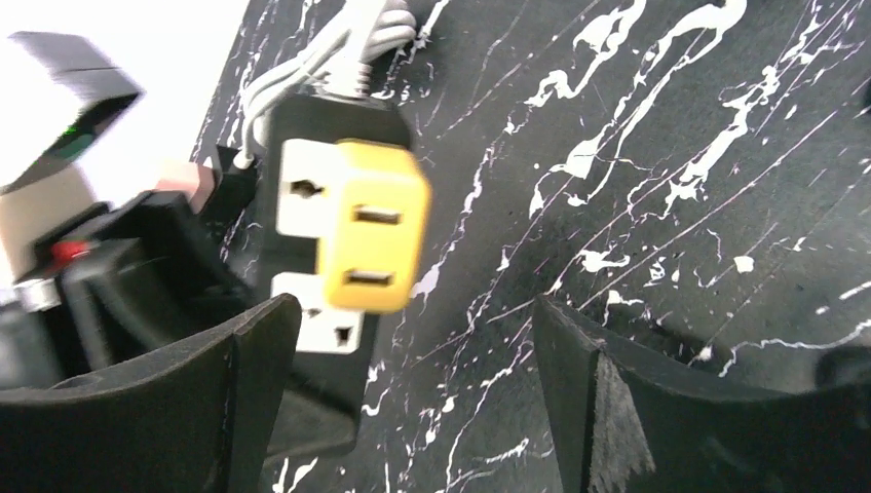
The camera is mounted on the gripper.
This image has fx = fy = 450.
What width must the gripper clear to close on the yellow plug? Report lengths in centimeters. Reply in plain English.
It's about 2.4 centimeters across.
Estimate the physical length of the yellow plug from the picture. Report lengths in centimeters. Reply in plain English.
4.8 centimeters or so.
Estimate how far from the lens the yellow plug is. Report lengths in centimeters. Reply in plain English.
11.5 centimeters.
